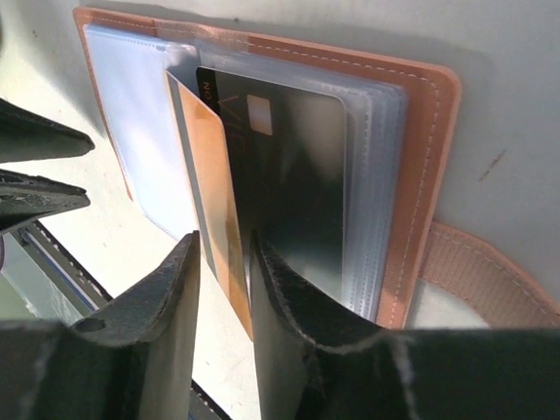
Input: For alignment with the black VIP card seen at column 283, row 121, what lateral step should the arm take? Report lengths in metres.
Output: right by 0.017 metres
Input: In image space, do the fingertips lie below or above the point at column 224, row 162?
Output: below
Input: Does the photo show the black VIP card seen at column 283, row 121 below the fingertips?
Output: no
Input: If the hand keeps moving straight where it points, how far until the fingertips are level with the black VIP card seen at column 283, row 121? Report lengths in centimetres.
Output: approx. 0.8 centimetres
